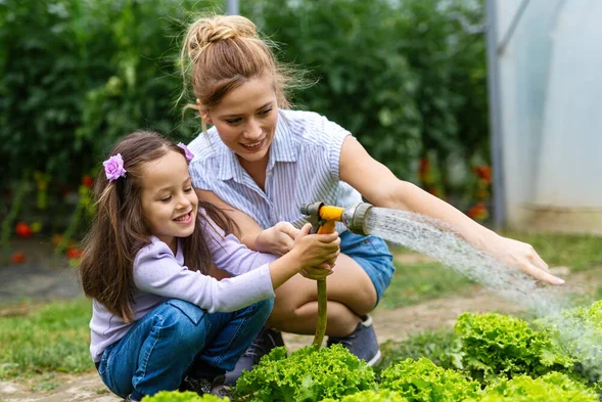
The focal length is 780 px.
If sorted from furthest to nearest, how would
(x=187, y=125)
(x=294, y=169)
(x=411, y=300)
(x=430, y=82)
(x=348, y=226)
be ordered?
(x=430, y=82) > (x=187, y=125) > (x=411, y=300) > (x=294, y=169) > (x=348, y=226)

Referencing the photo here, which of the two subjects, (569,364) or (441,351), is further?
(441,351)

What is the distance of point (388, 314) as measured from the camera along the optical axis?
15.3 feet

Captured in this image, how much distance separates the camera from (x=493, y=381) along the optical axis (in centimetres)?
283

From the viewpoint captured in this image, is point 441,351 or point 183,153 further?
point 441,351

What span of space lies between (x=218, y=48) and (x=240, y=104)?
0.26 metres

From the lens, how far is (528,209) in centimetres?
772

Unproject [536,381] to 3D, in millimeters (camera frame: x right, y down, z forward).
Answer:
(706, 540, 2344)

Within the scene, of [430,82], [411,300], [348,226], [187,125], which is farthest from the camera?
[430,82]

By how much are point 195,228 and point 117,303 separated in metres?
0.40

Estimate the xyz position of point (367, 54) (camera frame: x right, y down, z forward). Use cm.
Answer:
(61, -135, 721)

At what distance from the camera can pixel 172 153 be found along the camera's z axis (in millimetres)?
2778

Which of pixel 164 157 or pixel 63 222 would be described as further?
pixel 63 222

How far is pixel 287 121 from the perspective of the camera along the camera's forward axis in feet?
10.7

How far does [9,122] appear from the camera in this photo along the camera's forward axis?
22.3ft

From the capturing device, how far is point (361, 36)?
7172mm

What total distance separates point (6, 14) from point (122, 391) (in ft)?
16.2

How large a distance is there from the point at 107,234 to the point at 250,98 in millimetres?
712

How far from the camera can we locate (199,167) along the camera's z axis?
3.23 m

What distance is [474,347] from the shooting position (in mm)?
2950

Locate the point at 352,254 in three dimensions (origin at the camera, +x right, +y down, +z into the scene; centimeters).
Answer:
(22, 23, 343)

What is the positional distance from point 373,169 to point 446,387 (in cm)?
93

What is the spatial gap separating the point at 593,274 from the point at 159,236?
11.7 ft
